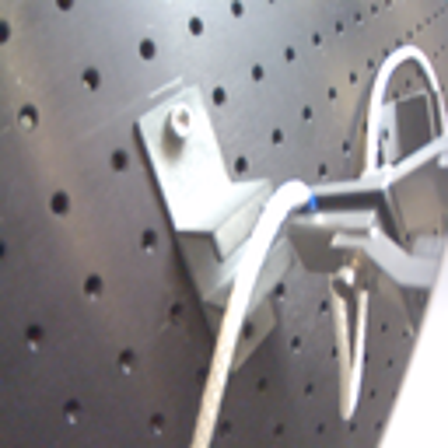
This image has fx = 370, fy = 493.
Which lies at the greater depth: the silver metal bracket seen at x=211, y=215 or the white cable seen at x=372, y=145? white cable
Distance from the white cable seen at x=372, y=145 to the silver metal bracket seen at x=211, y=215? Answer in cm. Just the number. 12
